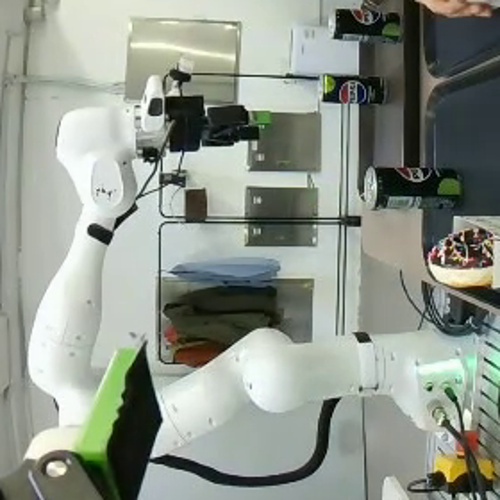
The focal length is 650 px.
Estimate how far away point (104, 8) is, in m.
4.226
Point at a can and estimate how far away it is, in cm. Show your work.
Location: (388, 186)
Opposite edges: (363, 187), (461, 187)
Size in the image = 461 − 363 = 98 px
Physical size ≈ 12.4 cm
Depth = focal length × physical size ÷ size in the image = 650 × 12.4 ÷ 98 = 82.2 cm
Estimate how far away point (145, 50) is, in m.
4.270
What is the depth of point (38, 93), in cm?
418.5
